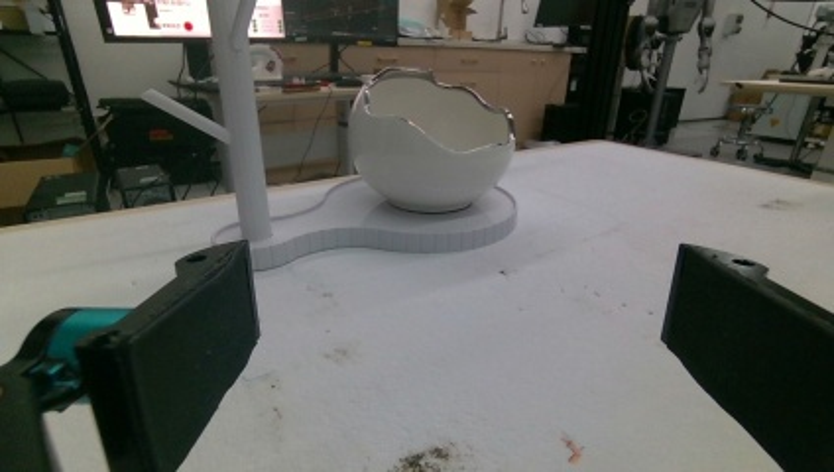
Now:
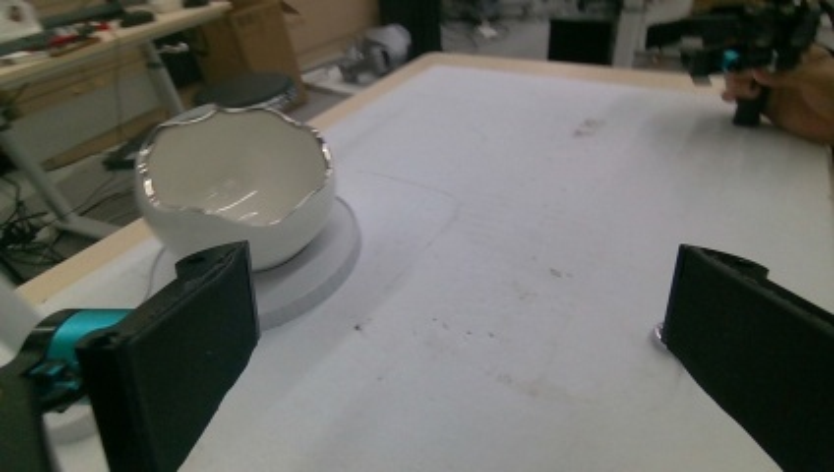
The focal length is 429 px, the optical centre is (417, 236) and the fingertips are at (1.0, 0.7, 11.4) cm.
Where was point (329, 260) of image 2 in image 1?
[484, 220]
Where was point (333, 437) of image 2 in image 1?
[465, 333]
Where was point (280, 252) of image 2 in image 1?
[447, 194]
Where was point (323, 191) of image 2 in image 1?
[503, 148]
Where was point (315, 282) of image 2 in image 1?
[470, 228]
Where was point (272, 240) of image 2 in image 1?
[446, 173]
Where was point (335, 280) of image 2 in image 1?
[489, 233]
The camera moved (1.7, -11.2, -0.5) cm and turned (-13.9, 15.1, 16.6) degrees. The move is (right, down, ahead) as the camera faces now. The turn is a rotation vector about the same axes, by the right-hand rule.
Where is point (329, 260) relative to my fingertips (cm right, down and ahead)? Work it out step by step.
Match in image 1: (484, 220)
Lens distortion: small
Corrected for the turn = (484, 220) rotated by (13.9, -15.1, -16.6) degrees = (348, 111)
Shift in y = 111 - 260 = -149 px
Pixels from centre = 111 - 236 = -125 px
Depth = (focal length * move down - pixels from centre * move ahead) / shift = (429 * (-11.2) - (-125) * (-0.5)) / (-149) = (-4804.8 - 62.5) / (-149) = -4867.3 / (-149) = 32.7 cm
Right of the camera = (x - centre x) * depth / focal length = (329 - 417) * 32.7 / 429 = -6.7 cm
Down from the camera = (y - centre y) * depth / focal length = (260 - 236) * 32.7 / 429 = 1.8 cm
From the fingertips = (right, down, depth) - fingertips = (-6.7, 1.8, 32.7) - (1.0, 0.7, 11.4) = (-7.7, 1.1, 21.3) cm
Would the fingertips close on that exact spot? no
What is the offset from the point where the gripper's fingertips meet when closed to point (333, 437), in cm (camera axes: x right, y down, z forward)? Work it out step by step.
Match in image 1: (465, 333)
Lens distortion: small
Corrected for the turn = (465, 333) rotated by (13.9, -15.1, -16.6) degrees = (363, 227)
Shift in y = 227 - 437 = -210 px
Pixels from centre = 227 - 236 = -9 px
Depth = (focal length * move down - pixels from centre * move ahead) / shift = (429 * (-11.2) - (-9) * (-0.5)) / (-210) = (-4804.8 - 4.5) / (-210) = -4809.3 / (-210) = 22.9 cm
Right of the camera = (x - centre x) * depth / focal length = (333 - 417) * 22.9 / 429 = -4.5 cm
Down from the camera = (y - centre y) * depth / focal length = (437 - 236) * 22.9 / 429 = 10.7 cm
From the fingertips = (right, down, depth) - fingertips = (-4.5, 10.7, 22.9) - (1.0, 0.7, 11.4) = (-5.5, 10.0, 11.5) cm
Would the fingertips close on that exact spot? no
